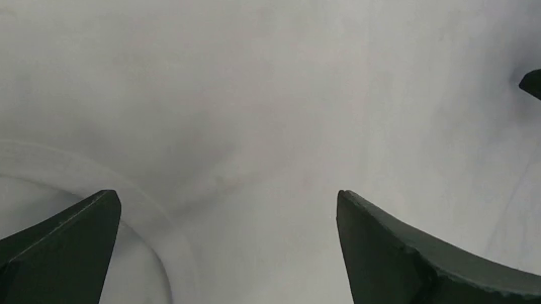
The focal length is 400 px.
Would moving the gripper 19 centimetres in its pointing direction leave it still before the cloth at (254, 51)? -> nope
Is the cloth at (254, 51) right of the gripper or left of it? -> With the gripper as reference, the cloth at (254, 51) sits to the right.
